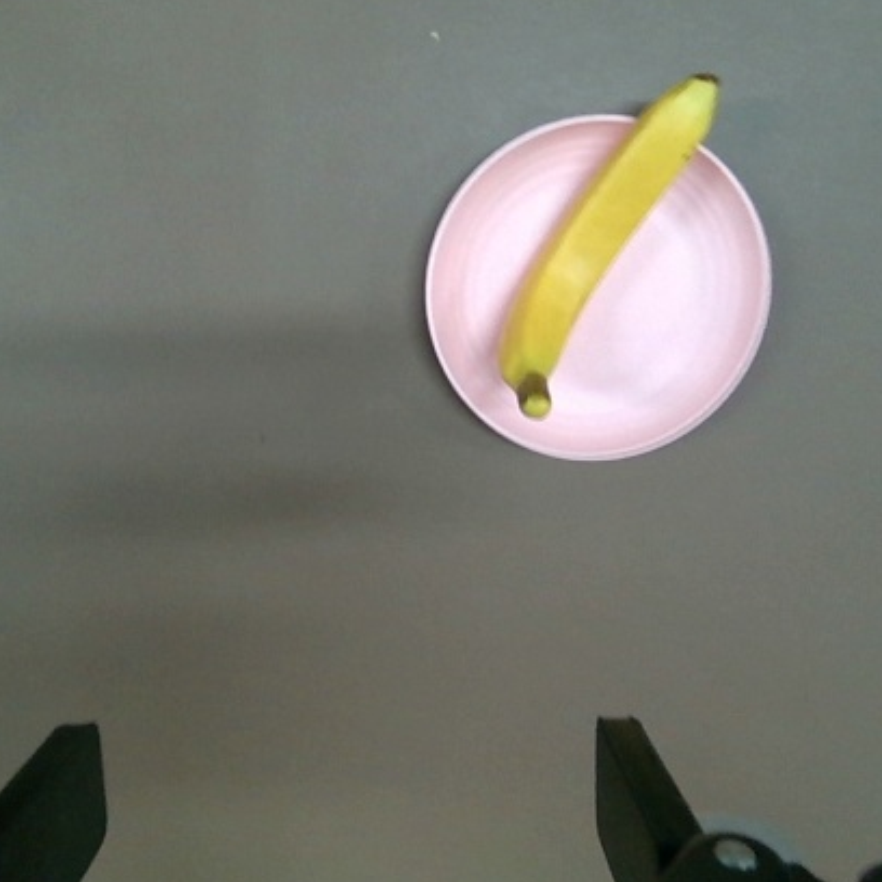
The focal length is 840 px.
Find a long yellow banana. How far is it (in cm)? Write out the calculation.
Pixel: (638, 176)
Opposite edges: (512, 386), (688, 79)
Size in pixels = √((688 − 512)² + (386 − 79)²) = 354 px
Actual size ≈ 17.9 cm
Depth = focal length × actual size / size in pixels = 840 × 17.9 / 354 = 42.5 cm
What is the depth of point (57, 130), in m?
0.49
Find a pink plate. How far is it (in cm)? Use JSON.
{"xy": [662, 349], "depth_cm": 50.2}
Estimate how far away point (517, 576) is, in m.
0.55
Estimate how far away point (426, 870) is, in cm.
60.5
